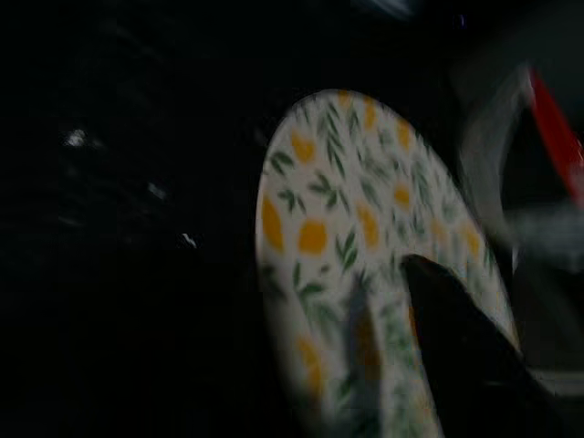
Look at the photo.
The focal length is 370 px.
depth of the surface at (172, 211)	11.0 cm
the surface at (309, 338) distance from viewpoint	11.8 cm
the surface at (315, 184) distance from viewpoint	14.6 cm
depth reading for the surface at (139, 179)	10.6 cm
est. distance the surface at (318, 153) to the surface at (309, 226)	3.6 cm
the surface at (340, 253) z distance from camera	14.5 cm
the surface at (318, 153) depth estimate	15.6 cm
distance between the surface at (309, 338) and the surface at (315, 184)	5.9 cm
